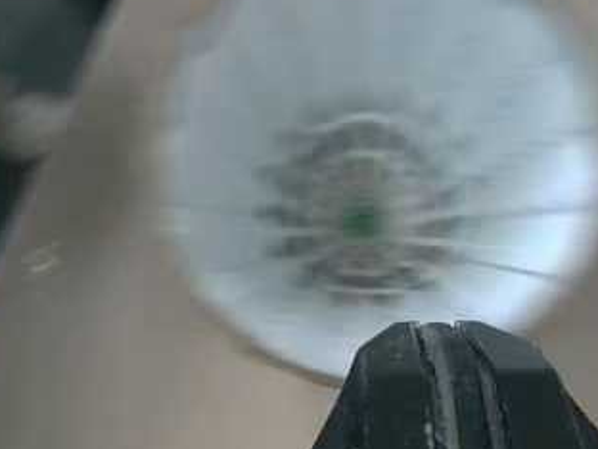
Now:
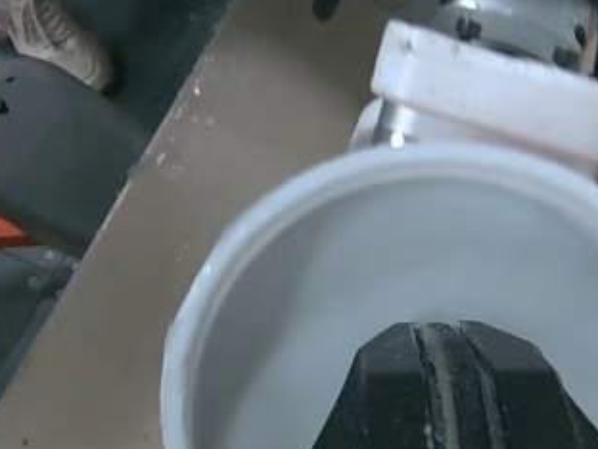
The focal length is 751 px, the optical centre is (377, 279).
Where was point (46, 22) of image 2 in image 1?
out of view
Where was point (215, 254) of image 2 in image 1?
moved
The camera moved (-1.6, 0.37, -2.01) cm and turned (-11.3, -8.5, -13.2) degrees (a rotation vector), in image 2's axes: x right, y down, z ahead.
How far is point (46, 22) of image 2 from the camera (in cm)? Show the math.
Match in image 1: out of view, so can't triangulate
Depth by eye ≈ 99.0 cm
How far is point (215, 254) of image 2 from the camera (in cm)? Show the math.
Match in image 1: it moved, so can't triangulate
Depth by eye ≈ 8.4 cm
